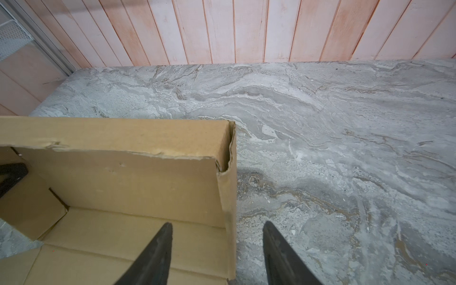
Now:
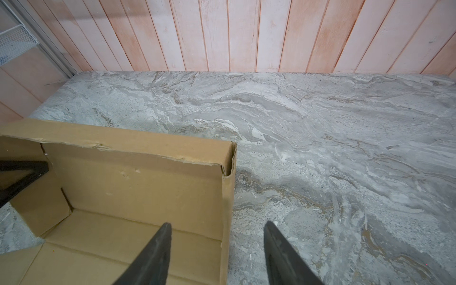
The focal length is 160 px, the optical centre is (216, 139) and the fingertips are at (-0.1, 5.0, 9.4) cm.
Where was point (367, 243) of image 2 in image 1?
[402, 257]
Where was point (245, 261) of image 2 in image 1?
[260, 276]
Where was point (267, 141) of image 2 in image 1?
[280, 138]
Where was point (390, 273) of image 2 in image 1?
out of view
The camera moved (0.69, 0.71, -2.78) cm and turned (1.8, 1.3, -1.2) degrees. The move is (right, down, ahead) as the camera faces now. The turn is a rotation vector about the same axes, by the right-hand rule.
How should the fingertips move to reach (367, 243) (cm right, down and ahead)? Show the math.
Same point in image 1: (402, 257)
Lens distortion: small
Without the rotation = (402, 257) rotated by (-1.8, -1.3, 1.2) degrees = (395, 266)
Parallax in x = 395 − 367 = 28 px
Pixels from centre = 395 − 216 = 179 px
Depth = (focal length × move right − pixels from centre × move ahead) ÷ parallax = (160 × 0.69 − 179 × (-2.78)) ÷ 28 = (110.4 − (-497.62)) ÷ 28 = 608.02 ÷ 28 = 21.7 cm
Right of the camera ≈ 20.5 cm
Down from the camera ≈ 13.3 cm
Offset = (right, down, depth) − fingertips = (20.5, 13.3, 21.7) − (-0.1, 5.0, 9.4) = (20.6, 8.3, 12.3) cm
Between the fingers? no
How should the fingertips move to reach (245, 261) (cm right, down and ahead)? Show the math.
Same point in image 1: (260, 276)
Lens distortion: small
Without the rotation = (260, 276) rotated by (-1.8, -1.3, 1.2) degrees = (254, 285)
Parallax in y = 285 − 261 = 24 px
Pixels from centre = 285 − 139 = 146 px
Depth = (focal length × move down − pixels from centre × move ahead) ÷ parallax = (160 × 0.71 − 146 × (-2.78)) ÷ 24 = (113.6 − (-405.88)) ÷ 24 = 519.48 ÷ 24 = 21.6 cm
Right of the camera ≈ 4.0 cm
Down from the camera ≈ 15.4 cm
Offset = (right, down, depth) − fingertips = (4.0, 15.4, 21.6) − (-0.1, 5.0, 9.4) = (4.1, 10.4, 12.2) cm
Between the fingers? no
